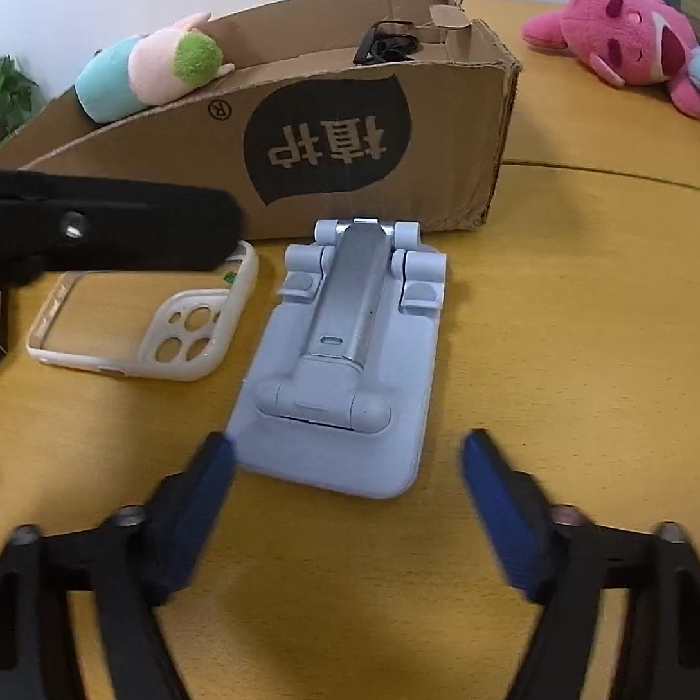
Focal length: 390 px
<question>Please work out how wide the folded light-blue phone stand is. In cm, please.</question>
<answer>6.6 centimeters</answer>
<question>What's the distance between the cream phone case seen at (x=153, y=322) and the folded light-blue phone stand seen at (x=346, y=354)? In cm, please.</question>
<answer>10.9 centimeters</answer>
<question>Distance of the cardboard box from the lens? In cm, please.</question>
<answer>13.8 centimeters</answer>
<question>Say the depth of the folded light-blue phone stand. In cm, please.</question>
<answer>12.8 centimeters</answer>
